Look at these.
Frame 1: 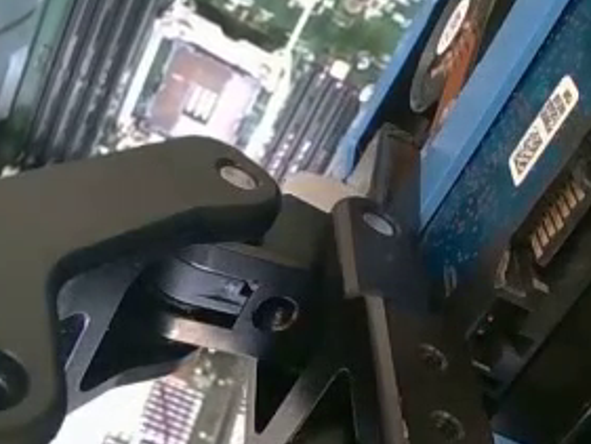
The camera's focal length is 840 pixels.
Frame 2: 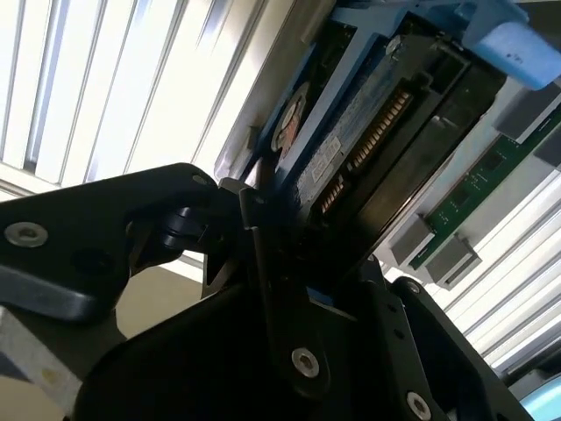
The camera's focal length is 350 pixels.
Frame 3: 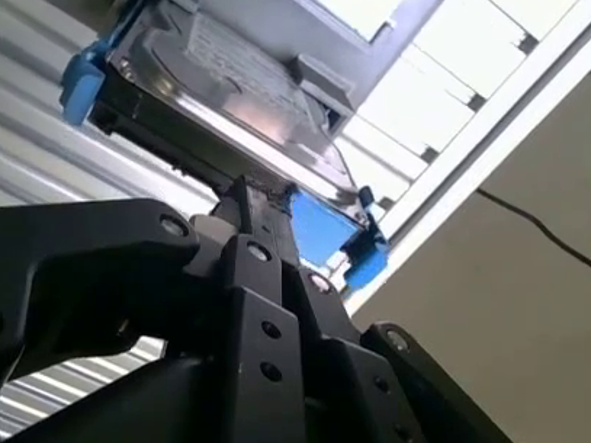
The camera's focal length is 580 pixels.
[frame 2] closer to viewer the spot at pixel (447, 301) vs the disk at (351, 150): the disk at (351, 150)
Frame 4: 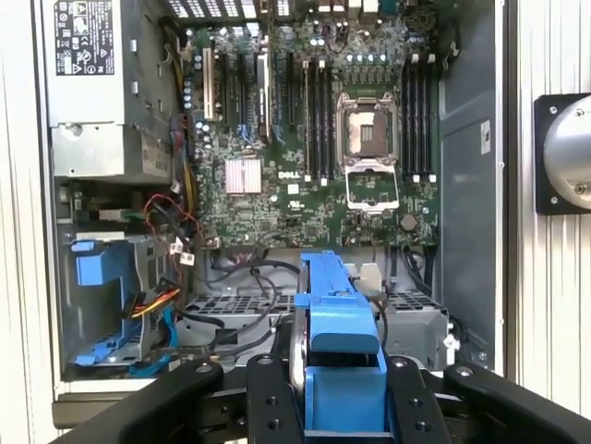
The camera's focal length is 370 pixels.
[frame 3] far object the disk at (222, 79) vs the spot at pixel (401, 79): the spot at pixel (401, 79)
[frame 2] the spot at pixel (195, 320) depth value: 73 mm
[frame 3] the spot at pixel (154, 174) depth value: 343 mm
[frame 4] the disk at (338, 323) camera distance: 107 mm
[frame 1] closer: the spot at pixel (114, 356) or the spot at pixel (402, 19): the spot at pixel (114, 356)
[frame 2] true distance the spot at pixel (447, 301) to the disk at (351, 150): 262 mm
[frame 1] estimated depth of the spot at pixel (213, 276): 107 mm
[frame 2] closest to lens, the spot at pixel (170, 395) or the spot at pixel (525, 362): the spot at pixel (170, 395)
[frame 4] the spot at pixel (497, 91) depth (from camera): 327 mm
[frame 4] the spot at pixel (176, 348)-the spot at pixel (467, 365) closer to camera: the spot at pixel (467, 365)
